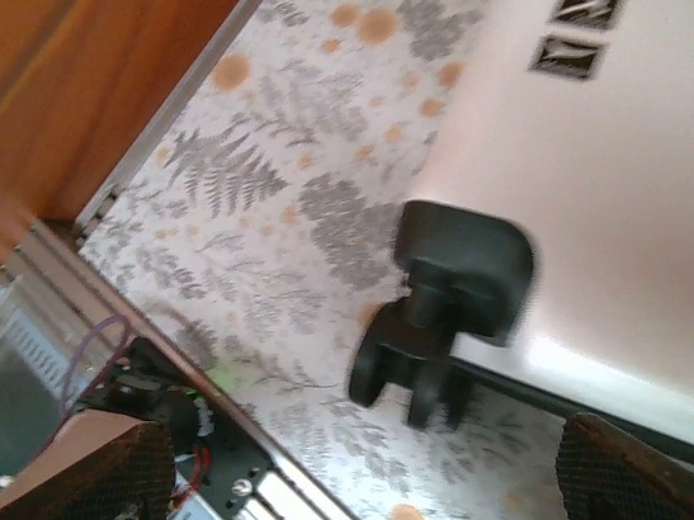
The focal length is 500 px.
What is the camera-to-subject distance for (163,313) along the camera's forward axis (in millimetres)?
525

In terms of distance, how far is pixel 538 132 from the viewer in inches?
8.58

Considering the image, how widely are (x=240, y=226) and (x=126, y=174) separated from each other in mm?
181

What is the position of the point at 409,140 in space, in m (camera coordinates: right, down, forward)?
(0.061, -0.117, 0.486)

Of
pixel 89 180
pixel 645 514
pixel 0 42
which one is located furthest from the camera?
pixel 89 180

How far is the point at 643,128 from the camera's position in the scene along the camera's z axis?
20.7cm

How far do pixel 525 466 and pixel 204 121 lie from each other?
1.568 ft

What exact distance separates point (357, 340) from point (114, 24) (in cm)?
42.3

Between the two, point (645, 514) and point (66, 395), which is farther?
point (66, 395)

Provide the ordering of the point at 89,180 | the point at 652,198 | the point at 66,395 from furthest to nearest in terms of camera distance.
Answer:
the point at 89,180 > the point at 66,395 > the point at 652,198

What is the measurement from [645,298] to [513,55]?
0.408 ft

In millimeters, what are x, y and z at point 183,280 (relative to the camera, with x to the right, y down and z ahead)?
(-173, 22, 526)

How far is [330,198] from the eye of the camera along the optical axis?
49.7cm

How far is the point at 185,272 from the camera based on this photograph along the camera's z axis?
0.528m

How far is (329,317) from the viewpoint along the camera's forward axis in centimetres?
46.9

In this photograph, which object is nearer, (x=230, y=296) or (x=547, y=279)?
(x=547, y=279)

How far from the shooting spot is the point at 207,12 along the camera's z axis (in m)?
0.613

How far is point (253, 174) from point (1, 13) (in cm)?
26.0

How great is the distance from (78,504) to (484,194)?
7.55 inches

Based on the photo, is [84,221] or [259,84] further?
[84,221]

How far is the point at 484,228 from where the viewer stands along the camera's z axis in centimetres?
21.6

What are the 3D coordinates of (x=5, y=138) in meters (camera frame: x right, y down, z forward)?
(-0.355, -0.126, 0.519)

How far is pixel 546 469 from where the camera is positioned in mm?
384
